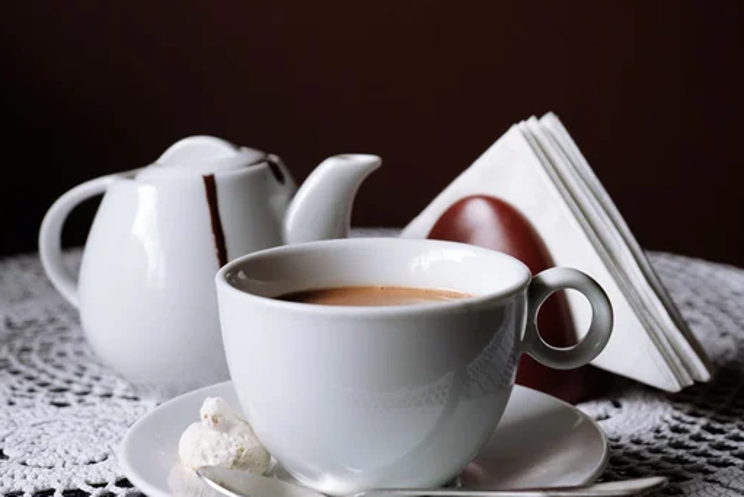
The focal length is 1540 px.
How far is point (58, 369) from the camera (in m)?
0.64
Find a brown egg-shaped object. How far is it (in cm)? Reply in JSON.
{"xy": [537, 258], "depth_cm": 58.0}
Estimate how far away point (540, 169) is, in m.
0.58
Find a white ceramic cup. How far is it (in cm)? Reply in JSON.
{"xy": [388, 356], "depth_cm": 44.6}
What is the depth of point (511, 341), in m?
0.47
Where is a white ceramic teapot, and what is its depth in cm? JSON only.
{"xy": [185, 249], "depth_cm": 57.4}
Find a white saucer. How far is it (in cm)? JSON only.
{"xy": [500, 465], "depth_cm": 49.1}
